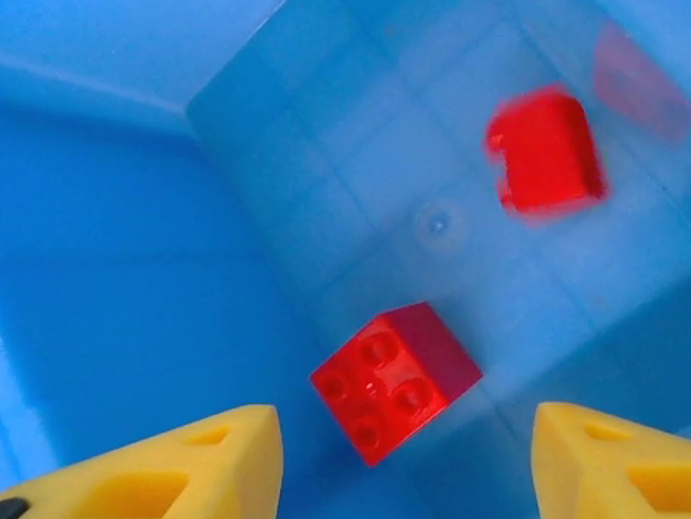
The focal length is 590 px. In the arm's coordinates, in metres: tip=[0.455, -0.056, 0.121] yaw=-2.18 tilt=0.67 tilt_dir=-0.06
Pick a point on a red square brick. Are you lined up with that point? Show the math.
Red square brick: at (395, 379)
Spot straight below the gripper: (526, 351)
Error right in the picture: about -0.029 m
Error up in the picture: about -0.003 m
Picture right, in the arm's axes = (cos(yaw), sin(yaw)) = (cos(-2.18), sin(-2.18)) = (-0.572, -0.820)
Picture up, in the arm's axes = (-sin(yaw), cos(yaw)) = (0.820, -0.572)
Move = error right * picture right + error up * picture up = -0.029 * (-0.572, -0.820) + (-0.003) * (0.820, -0.572) = (0.014, 0.025) m
Goal = tip + move = (0.455, -0.056) + (0.014, 0.025) = (0.469, -0.031) m
Distance to move = sqrt(0.014^2 + 0.025^2) = 0.029 m
Lined up (within 0.02 m)? 0.029 >= 0.02, so no
